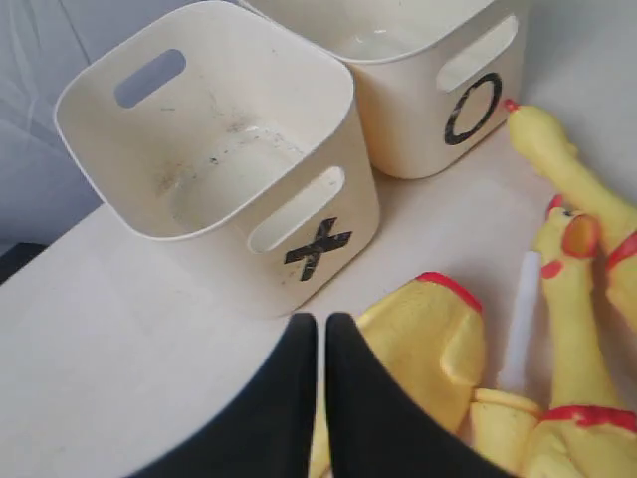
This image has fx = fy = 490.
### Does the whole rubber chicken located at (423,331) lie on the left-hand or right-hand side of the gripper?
right

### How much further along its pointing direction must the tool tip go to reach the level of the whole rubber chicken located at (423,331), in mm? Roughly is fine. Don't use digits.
one hundred fifty-eight millimetres

